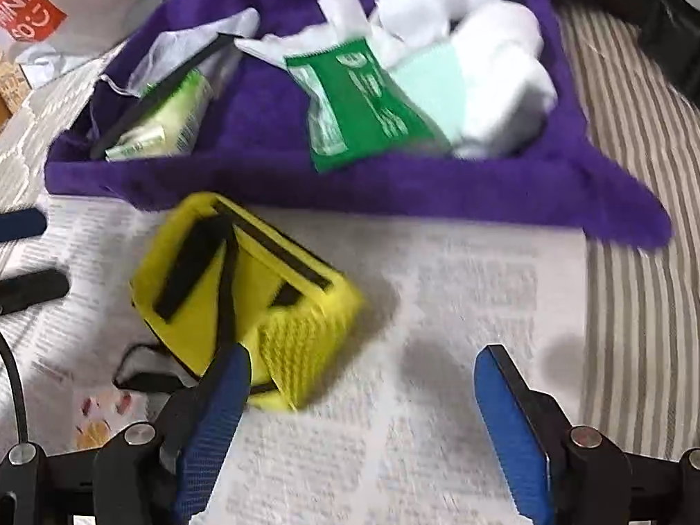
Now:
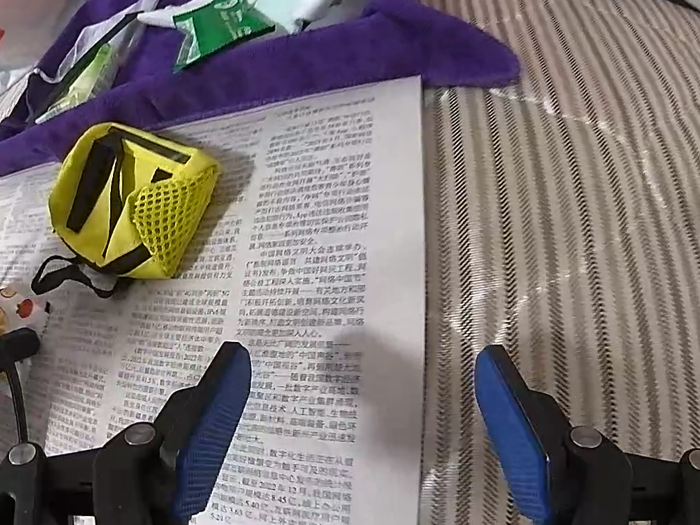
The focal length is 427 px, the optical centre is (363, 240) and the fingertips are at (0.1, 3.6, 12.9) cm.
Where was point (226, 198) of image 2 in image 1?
[364, 331]
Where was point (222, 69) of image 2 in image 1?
[373, 176]
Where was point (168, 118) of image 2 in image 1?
[288, 203]
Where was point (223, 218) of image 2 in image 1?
[361, 355]
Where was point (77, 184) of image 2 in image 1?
[171, 266]
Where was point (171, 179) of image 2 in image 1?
[309, 308]
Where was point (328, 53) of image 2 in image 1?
[500, 190]
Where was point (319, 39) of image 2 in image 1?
[496, 175]
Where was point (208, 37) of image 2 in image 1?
[347, 116]
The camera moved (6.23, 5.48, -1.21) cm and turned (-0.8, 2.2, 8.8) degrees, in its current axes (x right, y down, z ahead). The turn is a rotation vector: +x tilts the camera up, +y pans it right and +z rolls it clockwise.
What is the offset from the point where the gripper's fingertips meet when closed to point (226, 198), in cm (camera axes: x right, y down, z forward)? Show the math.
Same point in image 1: (364, 331)
Lens distortion: small
With the camera's turn undone = (364, 331) rotated by (0.8, -2.2, -8.8) degrees = (361, 325)
Parallax in x = 361 - 226 = 135 px
Pixels from centre = 361 - 363 = -2 px
Depth = (focal length · move right - pixels from centre · move ahead) / parallax = (427 · 6.23 - (-2) · (-1.21)) / 135 = (2660.21 - 2.42) / 135 = 2657.79 / 135 = 19.7 cm
Right of the camera ≈ -6.6 cm
Down from the camera ≈ -2.0 cm
From the fingertips = (right, down, depth) - fingertips = (-6.6, -2.0, 19.7) - (0.1, 3.6, 12.9) = (-6.7, -5.6, 6.8) cm
Between the fingers? no
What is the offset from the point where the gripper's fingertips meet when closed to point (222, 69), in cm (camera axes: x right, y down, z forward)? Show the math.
Same point in image 1: (373, 176)
Lens distortion: too large to triangulate
Depth by eye ≈ 19.2 cm
Right of the camera ≈ -7.0 cm
Down from the camera ≈ -8.5 cm
From the fingertips = (right, down, depth) - fingertips = (-7.0, -8.5, 19.2) - (0.1, 3.6, 12.9) = (-7.1, -12.1, 6.3) cm
Between the fingers? no
